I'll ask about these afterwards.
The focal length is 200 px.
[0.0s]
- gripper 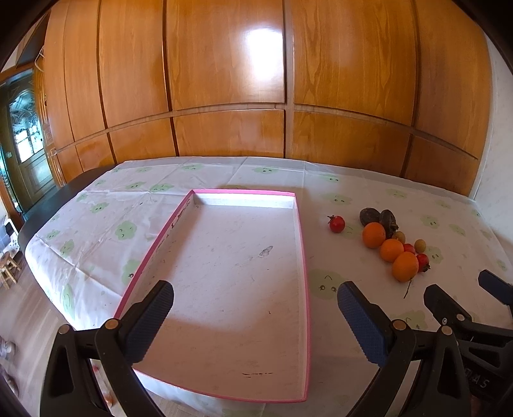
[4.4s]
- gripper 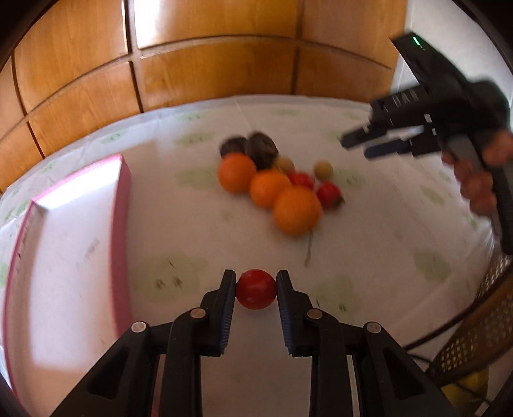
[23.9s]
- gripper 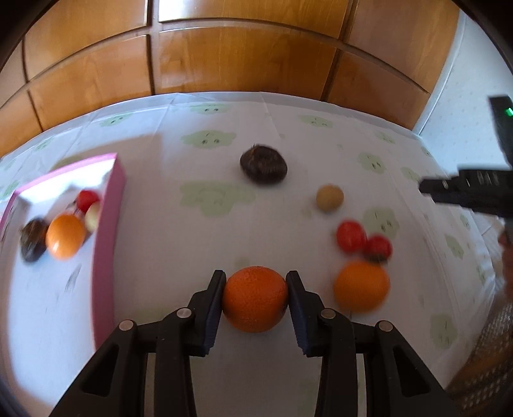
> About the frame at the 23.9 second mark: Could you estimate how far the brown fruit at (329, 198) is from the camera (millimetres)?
169 mm
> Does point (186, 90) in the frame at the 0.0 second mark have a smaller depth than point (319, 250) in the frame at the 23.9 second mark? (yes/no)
No
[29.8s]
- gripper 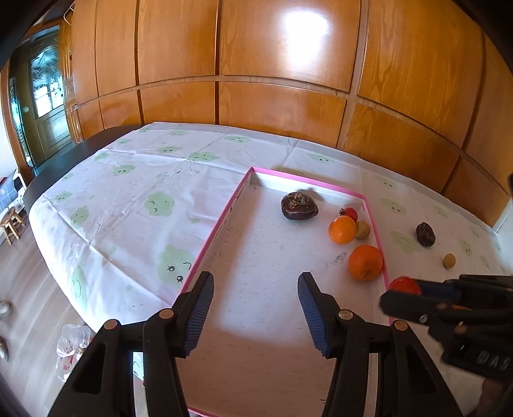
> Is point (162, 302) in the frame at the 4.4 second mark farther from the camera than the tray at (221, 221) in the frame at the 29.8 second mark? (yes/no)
No
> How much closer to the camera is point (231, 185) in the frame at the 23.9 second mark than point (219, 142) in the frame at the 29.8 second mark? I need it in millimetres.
249 mm
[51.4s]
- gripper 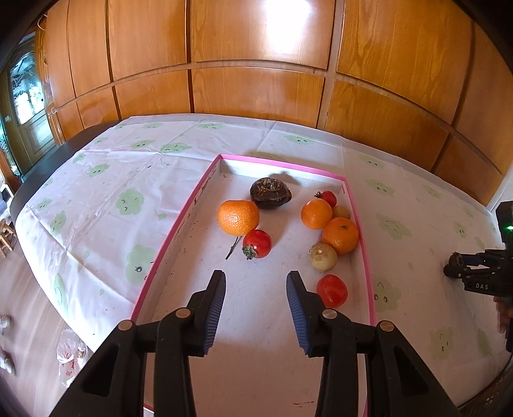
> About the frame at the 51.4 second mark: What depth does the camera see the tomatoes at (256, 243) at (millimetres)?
178 mm
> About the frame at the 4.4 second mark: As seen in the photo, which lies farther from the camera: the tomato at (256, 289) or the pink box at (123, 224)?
The pink box
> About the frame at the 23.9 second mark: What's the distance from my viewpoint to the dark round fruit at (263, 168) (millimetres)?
174 mm
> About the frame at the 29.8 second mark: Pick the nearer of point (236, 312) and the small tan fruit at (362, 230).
Point (236, 312)
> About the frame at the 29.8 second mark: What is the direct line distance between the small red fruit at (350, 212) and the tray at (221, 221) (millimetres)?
170 mm
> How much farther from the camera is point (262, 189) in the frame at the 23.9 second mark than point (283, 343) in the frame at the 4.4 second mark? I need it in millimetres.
70 mm
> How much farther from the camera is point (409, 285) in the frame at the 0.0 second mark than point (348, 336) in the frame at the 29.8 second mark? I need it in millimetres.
139 mm
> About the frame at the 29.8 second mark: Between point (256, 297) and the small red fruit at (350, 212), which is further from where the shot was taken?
The small red fruit at (350, 212)
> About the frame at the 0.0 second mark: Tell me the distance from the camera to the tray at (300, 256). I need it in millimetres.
234 mm
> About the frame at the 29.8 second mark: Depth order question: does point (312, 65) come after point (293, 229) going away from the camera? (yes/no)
Yes
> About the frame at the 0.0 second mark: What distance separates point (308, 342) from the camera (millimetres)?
141 mm
